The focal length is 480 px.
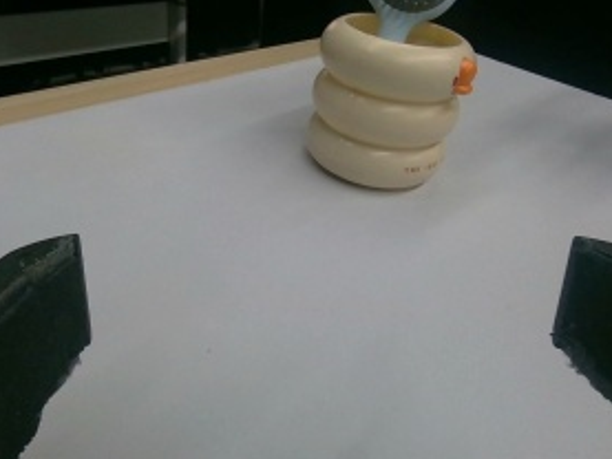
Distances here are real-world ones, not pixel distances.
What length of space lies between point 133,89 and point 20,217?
0.806ft

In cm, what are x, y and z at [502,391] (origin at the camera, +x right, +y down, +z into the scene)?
(8.8, 7.3, 22.2)

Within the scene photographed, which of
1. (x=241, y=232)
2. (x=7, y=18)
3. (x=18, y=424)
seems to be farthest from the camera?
(x=7, y=18)

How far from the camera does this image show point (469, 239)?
31.5cm

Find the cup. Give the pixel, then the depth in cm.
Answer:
(387, 107), 30.3 cm

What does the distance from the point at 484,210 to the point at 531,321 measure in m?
0.11

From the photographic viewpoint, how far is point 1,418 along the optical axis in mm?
58

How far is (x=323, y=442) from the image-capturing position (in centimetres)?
18.7

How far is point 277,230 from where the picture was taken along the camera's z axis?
0.950 ft

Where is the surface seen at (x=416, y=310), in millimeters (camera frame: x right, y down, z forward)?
(57, 42, 255)

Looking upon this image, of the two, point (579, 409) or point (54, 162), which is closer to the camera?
point (579, 409)

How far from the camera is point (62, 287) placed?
0.07 metres

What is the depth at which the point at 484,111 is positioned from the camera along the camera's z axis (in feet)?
1.67

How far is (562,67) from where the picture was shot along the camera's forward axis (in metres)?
0.73

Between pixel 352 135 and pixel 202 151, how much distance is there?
0.11 meters

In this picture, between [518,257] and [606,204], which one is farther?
[606,204]

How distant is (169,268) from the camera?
0.25 m

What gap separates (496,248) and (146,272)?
0.21 m
